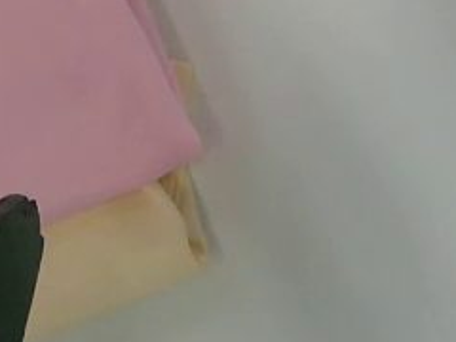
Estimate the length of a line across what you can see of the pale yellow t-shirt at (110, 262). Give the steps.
Physical size ≈ 4.6 cm
Endpoints: (88, 210), (128, 302)
Apparent size = √((128 - 88)² + (302 - 210)²) = 100 px
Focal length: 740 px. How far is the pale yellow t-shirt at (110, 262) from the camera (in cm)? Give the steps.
Distance = focal length · physical size / apparent size = 740 · 4.6 / 100 = 34.0 cm
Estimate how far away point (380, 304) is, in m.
0.332
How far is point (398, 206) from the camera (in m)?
0.333
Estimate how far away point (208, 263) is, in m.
0.366
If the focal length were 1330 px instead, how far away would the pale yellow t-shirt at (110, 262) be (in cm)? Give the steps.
Distance = focal length · physical size / apparent size = 1330 · 4.6 / 100 = 61.2 cm
